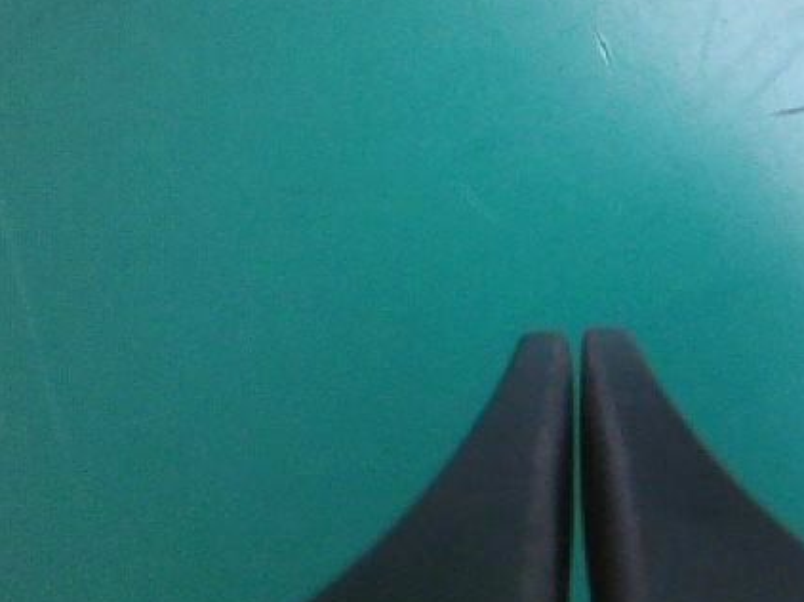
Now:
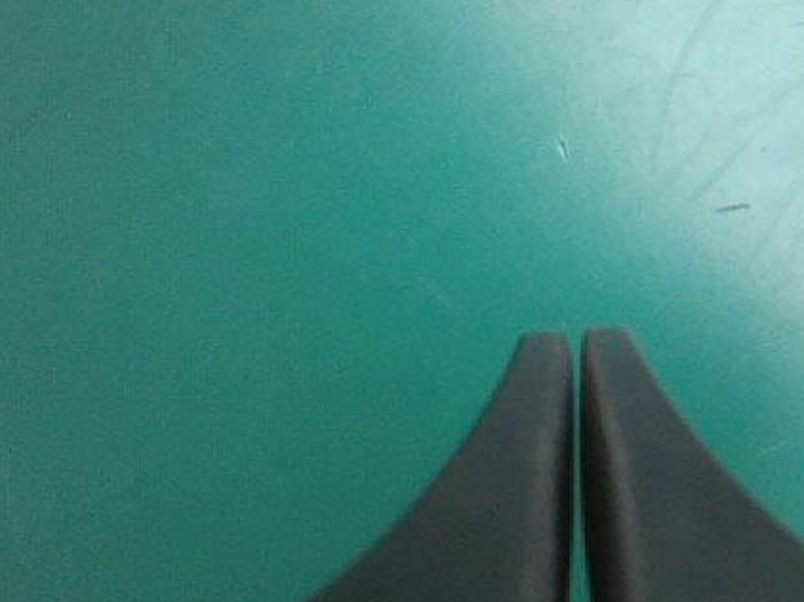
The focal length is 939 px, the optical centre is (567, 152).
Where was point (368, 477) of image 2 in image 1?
[409, 395]
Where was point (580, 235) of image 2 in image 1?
[624, 143]
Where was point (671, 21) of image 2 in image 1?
out of view
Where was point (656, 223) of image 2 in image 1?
[706, 129]
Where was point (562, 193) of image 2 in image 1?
[605, 98]
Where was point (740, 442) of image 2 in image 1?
[797, 357]
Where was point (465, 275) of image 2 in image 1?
[503, 187]
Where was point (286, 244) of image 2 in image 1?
[312, 157]
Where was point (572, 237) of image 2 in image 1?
[616, 145]
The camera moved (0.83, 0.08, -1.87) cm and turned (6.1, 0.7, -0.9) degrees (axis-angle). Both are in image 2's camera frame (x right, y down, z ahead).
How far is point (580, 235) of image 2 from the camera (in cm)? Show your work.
In image 1: (624, 143)
Lens distortion: small
Corrected for the turn = (624, 143) rotated by (-6.1, -0.7, 0.9) degrees = (612, 244)
Shift in x = 612 - 580 = 32 px
Pixels from centre = 612 - 567 = 45 px
Depth = (focal length × move right - pixels from centre × move ahead) / shift = (939 × 0.83 - 45 × (-1.87)) / 32 = (779.37 - (-84.15)) / 32 = 863.52 / 32 = 27.0 cm
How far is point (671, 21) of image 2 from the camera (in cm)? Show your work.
In image 1: out of view, so can't triangulate
Depth ≈ 27.5 cm
